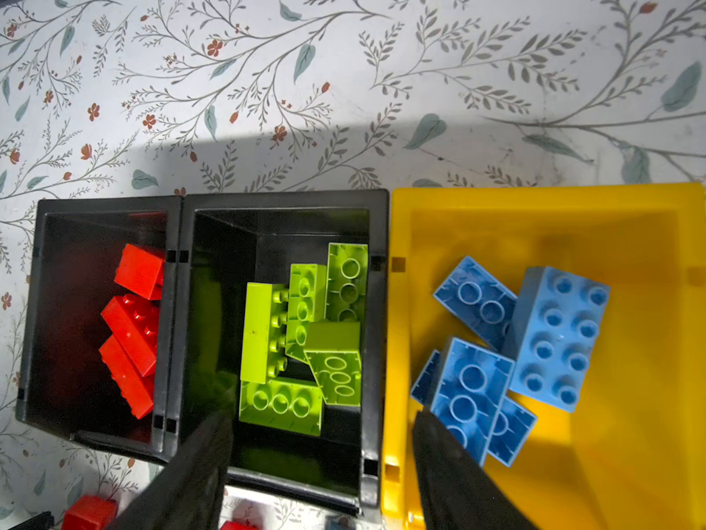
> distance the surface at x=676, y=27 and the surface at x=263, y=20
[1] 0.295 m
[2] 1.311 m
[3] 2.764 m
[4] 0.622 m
[1]
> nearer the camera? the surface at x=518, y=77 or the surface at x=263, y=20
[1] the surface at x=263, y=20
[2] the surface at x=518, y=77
[2]
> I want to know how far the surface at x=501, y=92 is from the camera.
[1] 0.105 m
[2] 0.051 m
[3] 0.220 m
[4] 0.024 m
[3]
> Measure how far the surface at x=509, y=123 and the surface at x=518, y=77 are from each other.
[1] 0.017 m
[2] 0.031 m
[2]
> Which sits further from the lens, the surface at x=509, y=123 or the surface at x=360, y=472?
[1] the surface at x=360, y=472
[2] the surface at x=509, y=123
[2]
